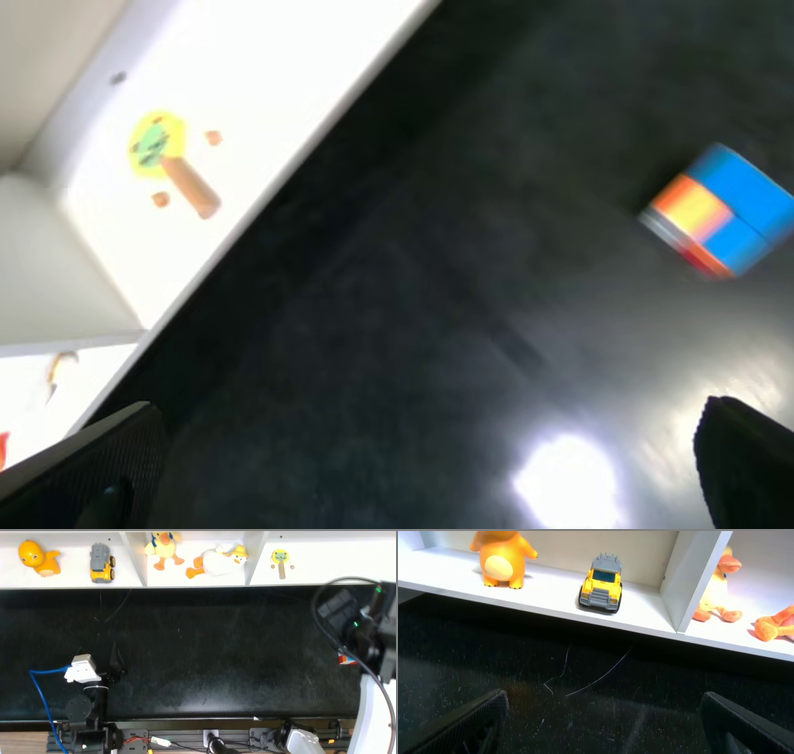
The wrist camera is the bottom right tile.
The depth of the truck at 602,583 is 29 centimeters.
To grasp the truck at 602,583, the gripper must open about 5 centimeters.
